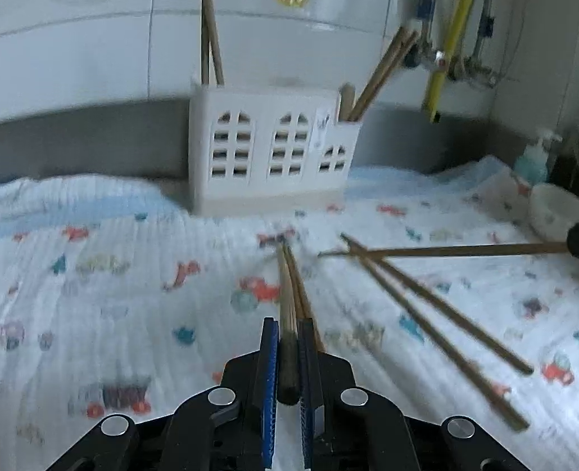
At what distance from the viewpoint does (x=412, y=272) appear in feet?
1.075

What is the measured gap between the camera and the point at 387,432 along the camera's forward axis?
6.5 cm

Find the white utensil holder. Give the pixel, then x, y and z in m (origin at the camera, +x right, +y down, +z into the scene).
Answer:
(270, 158), at (-0.020, -0.080, 0.355)

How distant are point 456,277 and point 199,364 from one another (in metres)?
0.260

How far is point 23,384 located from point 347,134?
391 millimetres

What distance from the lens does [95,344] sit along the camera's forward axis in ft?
0.680

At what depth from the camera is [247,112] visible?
0.315 meters

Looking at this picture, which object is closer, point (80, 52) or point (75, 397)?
point (75, 397)

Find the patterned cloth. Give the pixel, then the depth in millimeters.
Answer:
(6, 305), 214 millimeters

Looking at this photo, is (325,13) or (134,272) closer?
(134,272)

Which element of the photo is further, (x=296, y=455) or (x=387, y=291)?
(x=387, y=291)

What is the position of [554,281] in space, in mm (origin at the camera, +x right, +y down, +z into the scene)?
(332, 56, 338)

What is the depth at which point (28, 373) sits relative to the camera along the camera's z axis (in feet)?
0.562

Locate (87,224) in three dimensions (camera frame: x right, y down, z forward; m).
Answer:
(-0.216, -0.012, 0.326)

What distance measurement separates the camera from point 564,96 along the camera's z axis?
0.453 metres

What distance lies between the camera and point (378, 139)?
0.516 m

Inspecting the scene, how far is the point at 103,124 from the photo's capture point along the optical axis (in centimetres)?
35.1

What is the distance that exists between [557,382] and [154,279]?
0.359 metres

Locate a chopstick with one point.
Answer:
[285, 294]

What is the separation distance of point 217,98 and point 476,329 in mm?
307

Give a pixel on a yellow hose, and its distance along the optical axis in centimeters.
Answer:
(467,1), 40.8 centimeters
